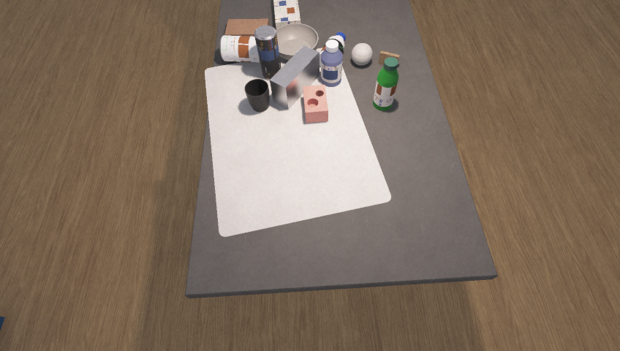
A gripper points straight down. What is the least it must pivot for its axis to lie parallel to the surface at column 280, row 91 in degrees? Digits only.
0
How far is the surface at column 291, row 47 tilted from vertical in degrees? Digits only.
90
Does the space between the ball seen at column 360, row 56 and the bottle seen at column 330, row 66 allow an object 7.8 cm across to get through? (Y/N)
N.
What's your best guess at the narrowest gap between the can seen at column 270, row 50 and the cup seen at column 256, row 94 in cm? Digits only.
5.9
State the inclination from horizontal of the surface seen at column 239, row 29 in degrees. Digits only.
0
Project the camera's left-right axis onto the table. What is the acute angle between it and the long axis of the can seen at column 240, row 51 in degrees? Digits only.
5
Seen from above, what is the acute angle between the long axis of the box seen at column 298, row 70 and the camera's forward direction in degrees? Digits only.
37
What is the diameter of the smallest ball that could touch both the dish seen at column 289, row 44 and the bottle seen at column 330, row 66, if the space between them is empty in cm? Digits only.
6.2
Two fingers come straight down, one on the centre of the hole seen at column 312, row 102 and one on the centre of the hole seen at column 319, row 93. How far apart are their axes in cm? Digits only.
3.4
